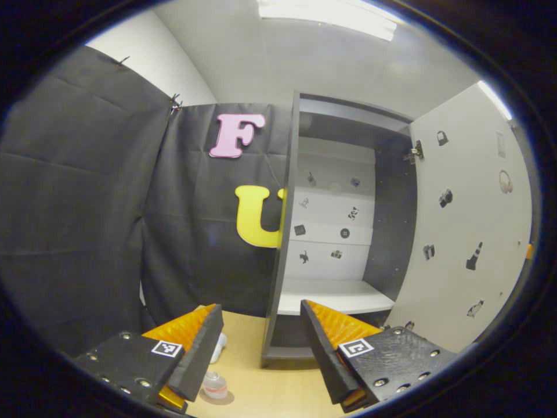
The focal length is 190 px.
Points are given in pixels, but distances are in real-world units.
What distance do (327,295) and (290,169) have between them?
0.468 meters

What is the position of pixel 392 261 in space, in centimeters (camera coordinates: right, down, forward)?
(39.1, 19.7, 52.1)

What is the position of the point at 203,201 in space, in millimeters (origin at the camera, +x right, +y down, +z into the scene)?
(-381, -47, 896)

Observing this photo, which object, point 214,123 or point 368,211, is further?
point 214,123

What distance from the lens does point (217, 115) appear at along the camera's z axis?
3.223ft

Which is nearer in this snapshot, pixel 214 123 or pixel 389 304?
pixel 389 304

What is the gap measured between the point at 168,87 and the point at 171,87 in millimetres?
55

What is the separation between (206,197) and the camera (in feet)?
2.948

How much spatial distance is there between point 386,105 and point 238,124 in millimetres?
2087

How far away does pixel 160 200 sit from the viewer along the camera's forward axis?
2.844 feet

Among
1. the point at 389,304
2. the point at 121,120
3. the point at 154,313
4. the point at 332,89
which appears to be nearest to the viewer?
the point at 389,304

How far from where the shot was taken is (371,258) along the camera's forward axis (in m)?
0.682

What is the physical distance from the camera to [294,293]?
0.554 m

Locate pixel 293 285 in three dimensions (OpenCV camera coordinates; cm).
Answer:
(6.1, 31.8, 62.3)

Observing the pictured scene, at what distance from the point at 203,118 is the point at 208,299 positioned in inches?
48.56

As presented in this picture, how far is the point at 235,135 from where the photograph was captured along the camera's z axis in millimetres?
963

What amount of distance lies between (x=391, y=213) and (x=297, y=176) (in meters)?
0.399

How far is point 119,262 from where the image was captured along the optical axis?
646 millimetres

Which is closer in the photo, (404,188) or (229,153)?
(404,188)

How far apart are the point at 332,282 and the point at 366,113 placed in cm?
69.9

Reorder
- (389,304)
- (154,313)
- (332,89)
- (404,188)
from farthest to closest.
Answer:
(332,89) → (154,313) → (404,188) → (389,304)

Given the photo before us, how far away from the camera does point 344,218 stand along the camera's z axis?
0.723 metres

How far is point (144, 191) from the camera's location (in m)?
0.841
